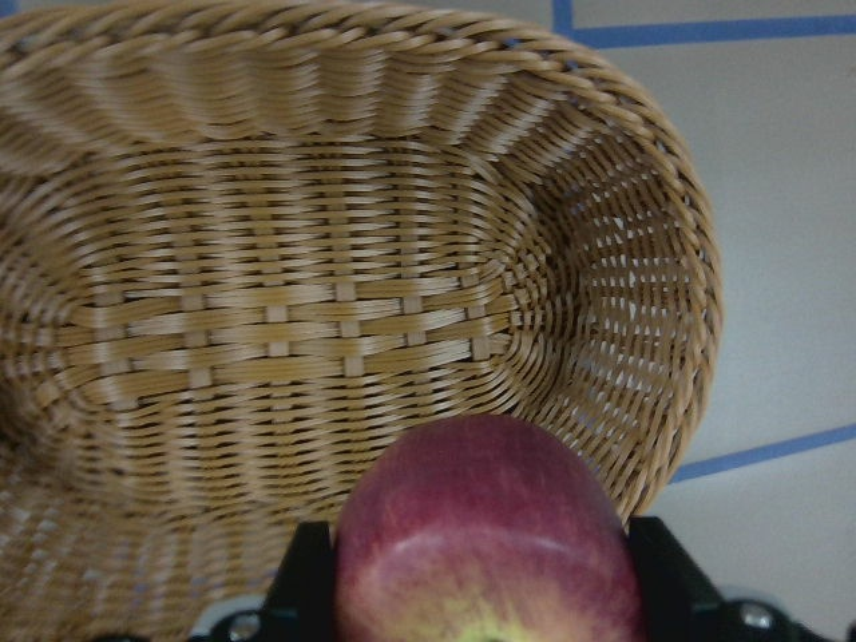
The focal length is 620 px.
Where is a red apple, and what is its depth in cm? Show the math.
Position in the image: (479, 534)
Opposite edges: (337, 528), (621, 528)
Size in the image = 621 - 337 = 284 px
Actual size ≈ 6.6 cm
Depth = focal length × actual size / size in the image = 620 × 6.6 / 284 = 14.4 cm
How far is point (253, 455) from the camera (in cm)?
29.2
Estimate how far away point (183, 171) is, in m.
0.26
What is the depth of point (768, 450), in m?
0.39
